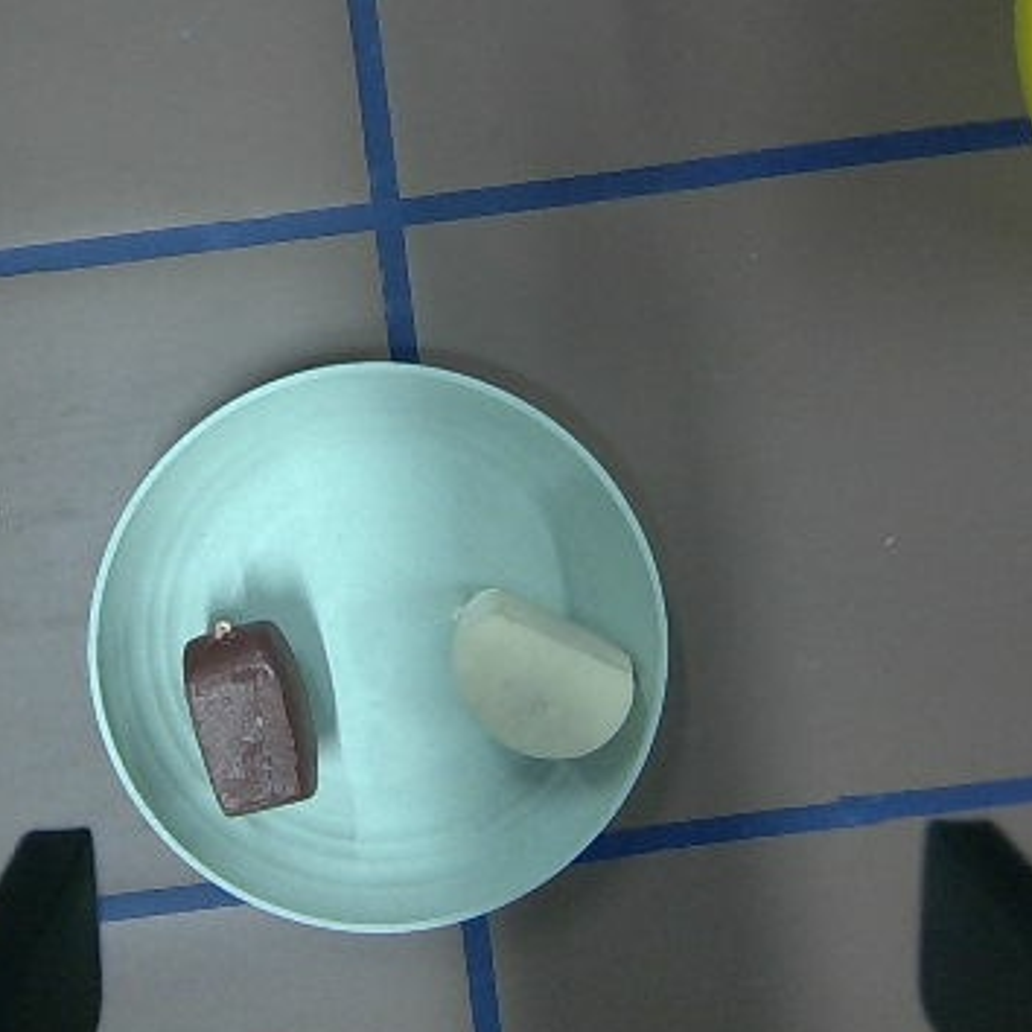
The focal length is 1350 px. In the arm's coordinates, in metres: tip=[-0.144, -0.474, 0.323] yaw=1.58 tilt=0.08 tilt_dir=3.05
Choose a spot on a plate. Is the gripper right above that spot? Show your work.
Plate: pixel (357, 485)
Where the gripper would land: (432, 510)
Offset right in the image ≈ -0.026 m
Offset up in the image ≈ 0.009 m
Image right, in the arm's axes = (cos(yaw), sin(yaw)) = (cos(1.58), sin(1.58)) = (-0.009, 1.000)
Image up, in the arm's axes = (-sin(yaw), cos(yaw)) = (-1.000, -0.009)
Move = offset right × image right + offset up × image up = -0.026 × (-0.009, 1.000) + 0.009 × (-1.000, -0.009) = (-0.009, -0.026) m
New position = tip + move = (-0.144, -0.474) + (-0.009, -0.026) = (-0.153, -0.500) m
Length of the move = √((-0.009)² + (-0.026)²) = 0.028 m
Lined up (within 0.02 m)? 0.028 ≥ 0.02, so no
